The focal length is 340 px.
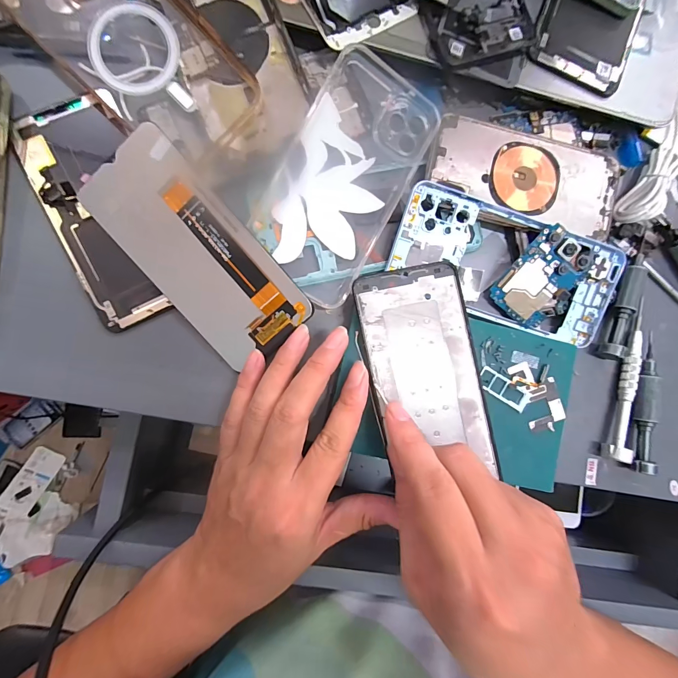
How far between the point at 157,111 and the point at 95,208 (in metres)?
0.08

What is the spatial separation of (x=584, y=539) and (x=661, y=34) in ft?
1.56

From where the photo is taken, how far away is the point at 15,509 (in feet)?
2.74

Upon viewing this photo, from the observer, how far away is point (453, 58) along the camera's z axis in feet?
0.78

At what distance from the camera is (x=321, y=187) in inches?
9.28

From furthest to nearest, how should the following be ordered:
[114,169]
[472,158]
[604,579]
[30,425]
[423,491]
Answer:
[30,425] → [604,579] → [472,158] → [114,169] → [423,491]

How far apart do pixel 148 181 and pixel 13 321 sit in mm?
126

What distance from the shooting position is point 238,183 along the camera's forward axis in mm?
236

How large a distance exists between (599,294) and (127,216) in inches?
13.27

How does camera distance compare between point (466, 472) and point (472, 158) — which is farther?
point (472, 158)

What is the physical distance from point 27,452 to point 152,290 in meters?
0.96

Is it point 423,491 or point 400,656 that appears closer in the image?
point 423,491

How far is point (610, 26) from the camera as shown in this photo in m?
0.26

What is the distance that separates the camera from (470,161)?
24.5 centimetres

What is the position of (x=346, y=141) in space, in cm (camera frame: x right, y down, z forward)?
(0.5, -13.6, 23.5)

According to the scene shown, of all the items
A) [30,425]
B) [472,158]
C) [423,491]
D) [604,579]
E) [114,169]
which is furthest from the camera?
[30,425]

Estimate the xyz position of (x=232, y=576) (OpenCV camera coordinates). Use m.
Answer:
(-0.065, 0.144, 0.206)

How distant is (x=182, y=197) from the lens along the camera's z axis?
0.22 m

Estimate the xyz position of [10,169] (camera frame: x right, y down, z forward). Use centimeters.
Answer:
(-21.2, -10.9, 22.0)

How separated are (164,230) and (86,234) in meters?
0.05

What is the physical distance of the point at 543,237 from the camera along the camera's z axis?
241 mm

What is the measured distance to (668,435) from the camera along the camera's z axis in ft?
0.89
